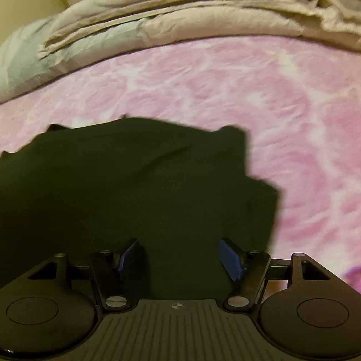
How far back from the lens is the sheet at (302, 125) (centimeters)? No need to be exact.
Approx. 20 cm

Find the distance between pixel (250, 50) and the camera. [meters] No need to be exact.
Approx. 0.30 m

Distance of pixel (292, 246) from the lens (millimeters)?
Approx. 140 mm

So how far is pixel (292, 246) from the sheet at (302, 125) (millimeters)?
Approx. 135 mm

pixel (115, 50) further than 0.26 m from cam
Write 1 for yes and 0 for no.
1

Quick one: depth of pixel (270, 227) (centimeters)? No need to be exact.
Approx. 15 cm

